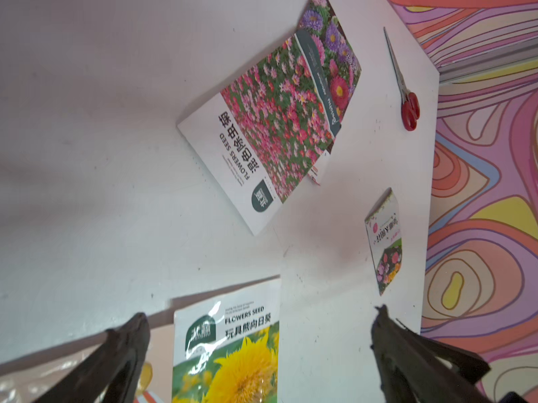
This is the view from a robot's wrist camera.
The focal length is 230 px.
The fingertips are 92 mm off the tabletop.
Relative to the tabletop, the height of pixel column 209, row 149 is 0 mm.
